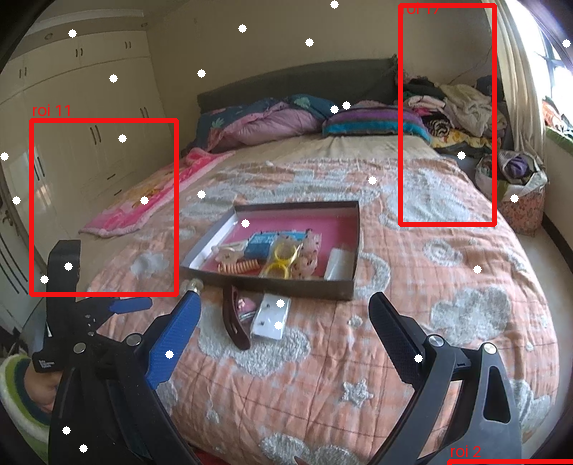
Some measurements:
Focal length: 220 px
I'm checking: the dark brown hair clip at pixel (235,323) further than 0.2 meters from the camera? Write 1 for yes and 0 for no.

1

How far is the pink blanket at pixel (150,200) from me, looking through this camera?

Depth: 0.809 meters.

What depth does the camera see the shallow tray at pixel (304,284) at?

0.286 meters, roughly.

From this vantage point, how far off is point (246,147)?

It's about 1.430 meters away.

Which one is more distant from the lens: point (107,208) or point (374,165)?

Point (107,208) sits farther back.

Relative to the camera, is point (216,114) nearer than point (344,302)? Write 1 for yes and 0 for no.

0

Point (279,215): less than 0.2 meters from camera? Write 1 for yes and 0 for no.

0

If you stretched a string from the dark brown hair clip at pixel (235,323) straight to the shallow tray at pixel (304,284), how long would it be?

approx 0.107 meters

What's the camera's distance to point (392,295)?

It's about 0.270 meters away.

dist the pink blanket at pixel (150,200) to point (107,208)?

Around 0.632 meters.

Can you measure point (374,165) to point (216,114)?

Straight line: 1.241 meters.

